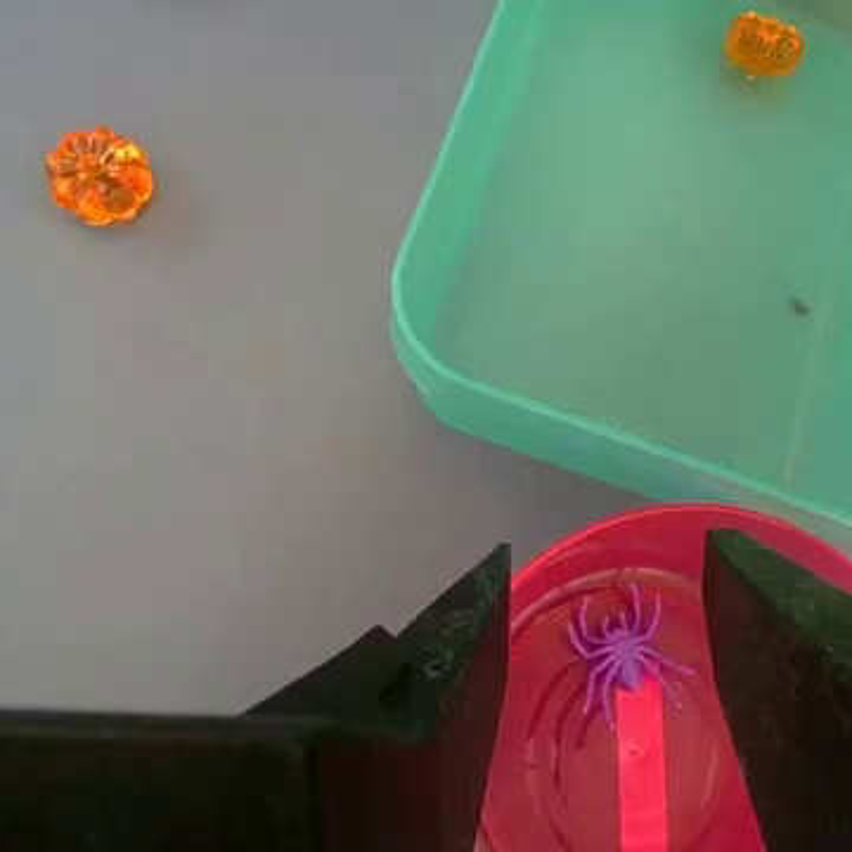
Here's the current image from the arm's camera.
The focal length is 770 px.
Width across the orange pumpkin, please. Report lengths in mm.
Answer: 23 mm
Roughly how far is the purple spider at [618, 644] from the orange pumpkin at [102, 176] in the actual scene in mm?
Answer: 173 mm
